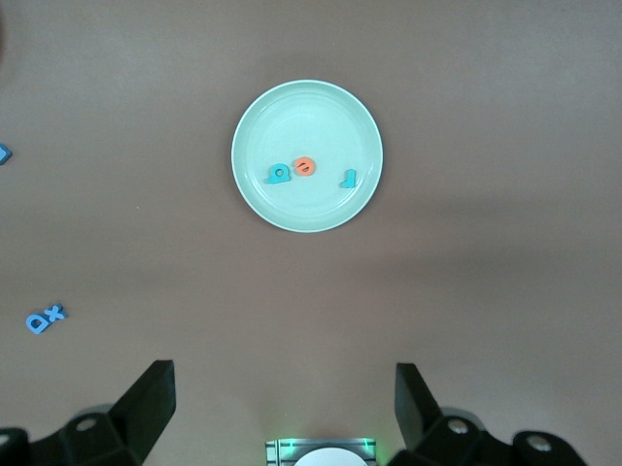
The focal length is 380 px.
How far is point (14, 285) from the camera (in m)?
0.567
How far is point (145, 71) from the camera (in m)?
0.479
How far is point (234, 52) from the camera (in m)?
0.474
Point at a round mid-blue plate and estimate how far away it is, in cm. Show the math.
Position in the image: (307, 118)
Opposite edges: (307, 80), (307, 232)
Span in the image = 232 - 80 = 152 px
Physical span ~ 19.8 cm
Distance from the camera = focal length * physical span / span in the image = 380 * 19.8 / 152 = 49.5 cm
